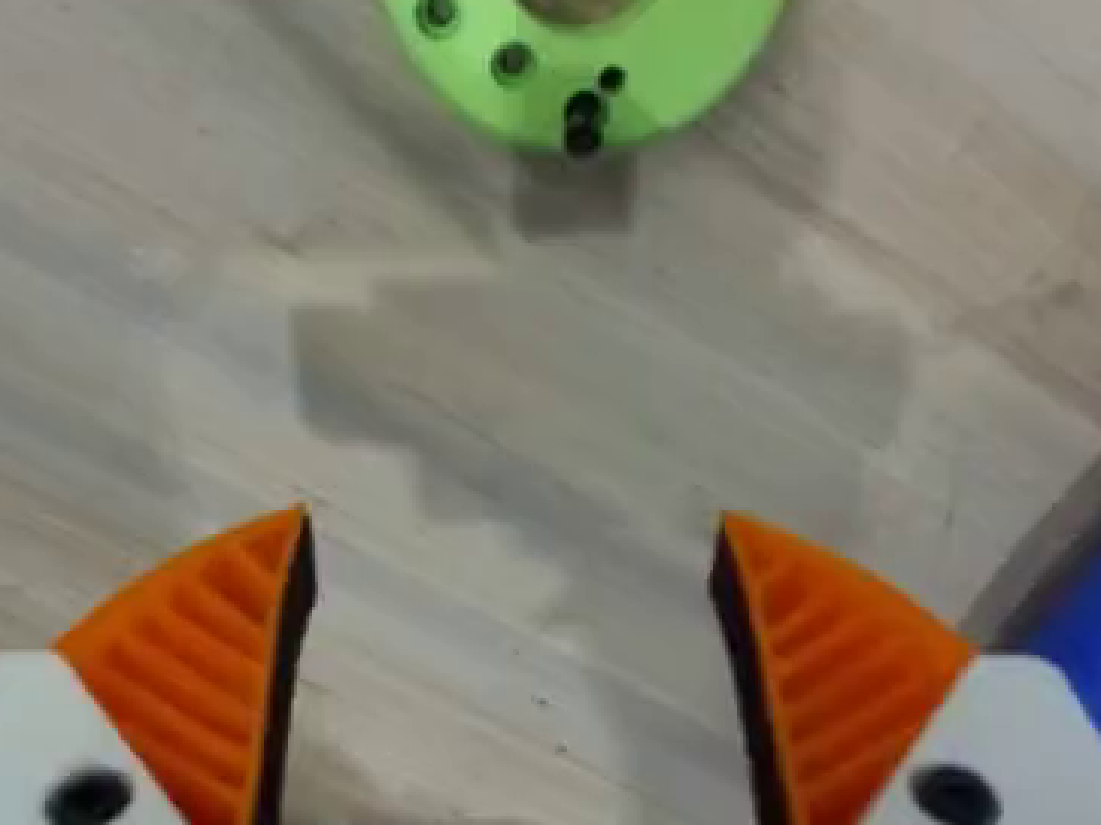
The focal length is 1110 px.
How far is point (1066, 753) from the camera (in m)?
0.104
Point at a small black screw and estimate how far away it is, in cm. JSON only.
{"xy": [89, 799], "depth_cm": 13.0}
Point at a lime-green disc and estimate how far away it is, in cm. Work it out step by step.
Location: (647, 65)
Endpoints: (414, 63), (750, 63)
Span in the image = 750 - 414 = 336 px
True span ~ 7.3 cm
Distance from the camera = focal length * true span / span in the image = 1110 * 7.3 / 336 = 24.1 cm
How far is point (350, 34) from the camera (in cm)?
25.6
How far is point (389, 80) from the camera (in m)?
0.261
